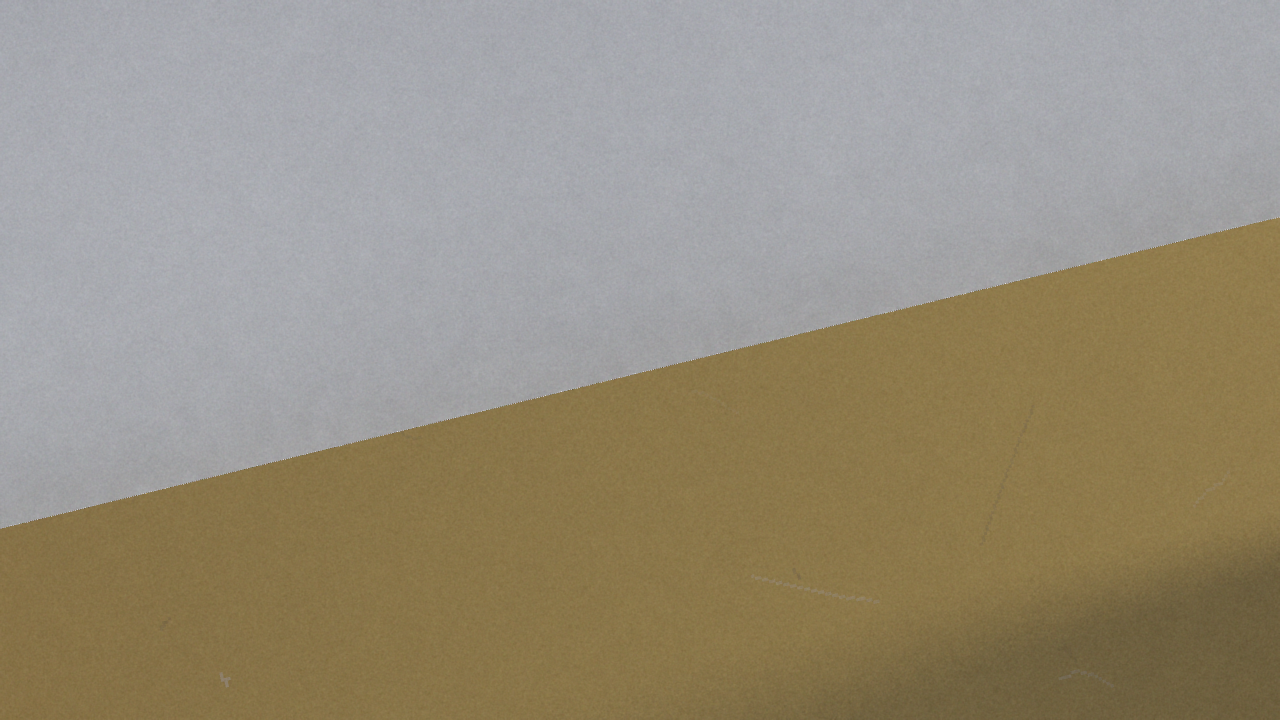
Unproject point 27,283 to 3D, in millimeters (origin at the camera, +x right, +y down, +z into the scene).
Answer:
(-67, -8, 505)

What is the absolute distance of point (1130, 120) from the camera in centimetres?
47.6

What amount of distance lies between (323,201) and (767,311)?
0.050 metres

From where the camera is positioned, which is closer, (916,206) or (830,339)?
(916,206)

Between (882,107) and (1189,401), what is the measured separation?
0.598 metres

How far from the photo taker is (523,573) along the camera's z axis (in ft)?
3.467

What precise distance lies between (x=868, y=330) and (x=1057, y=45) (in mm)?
600

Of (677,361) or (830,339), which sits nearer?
(677,361)

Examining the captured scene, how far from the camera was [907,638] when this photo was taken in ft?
3.454

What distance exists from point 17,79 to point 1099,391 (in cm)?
59.1

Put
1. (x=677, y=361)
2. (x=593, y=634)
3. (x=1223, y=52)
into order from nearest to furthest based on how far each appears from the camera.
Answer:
(x=1223, y=52) → (x=677, y=361) → (x=593, y=634)

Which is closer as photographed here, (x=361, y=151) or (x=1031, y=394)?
(x=361, y=151)

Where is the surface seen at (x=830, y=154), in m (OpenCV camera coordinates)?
(0.020, -0.021, 0.482)

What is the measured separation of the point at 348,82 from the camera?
19.29 inches

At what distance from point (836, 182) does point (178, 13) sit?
0.241 ft

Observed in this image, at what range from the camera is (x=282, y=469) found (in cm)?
106.3

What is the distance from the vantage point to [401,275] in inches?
19.59

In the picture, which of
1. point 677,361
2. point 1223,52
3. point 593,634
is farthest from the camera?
point 593,634

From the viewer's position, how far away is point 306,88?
0.491m

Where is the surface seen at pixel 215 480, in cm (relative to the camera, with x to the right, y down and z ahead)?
(-9.7, 2.8, 106.2)

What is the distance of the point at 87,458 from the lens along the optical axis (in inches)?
20.54

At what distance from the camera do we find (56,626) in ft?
3.459
